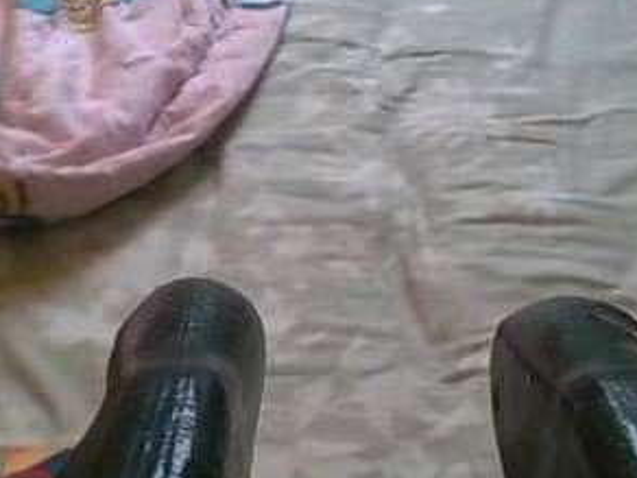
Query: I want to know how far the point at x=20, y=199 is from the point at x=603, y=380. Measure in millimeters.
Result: 486 millimeters.
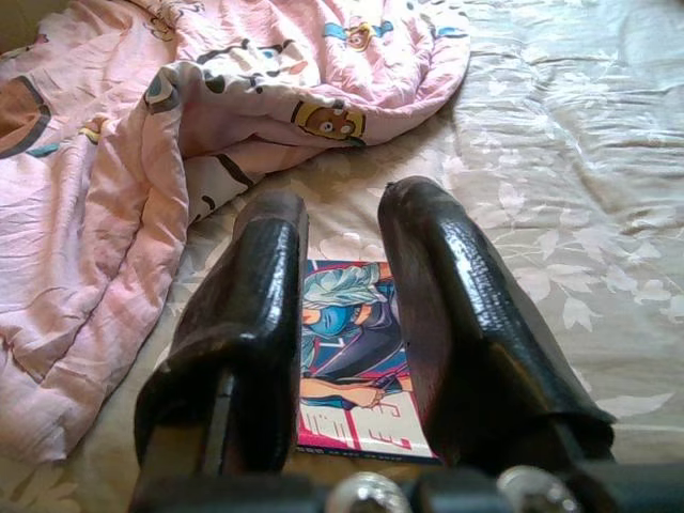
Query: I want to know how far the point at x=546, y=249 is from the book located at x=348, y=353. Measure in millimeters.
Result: 203 millimeters.
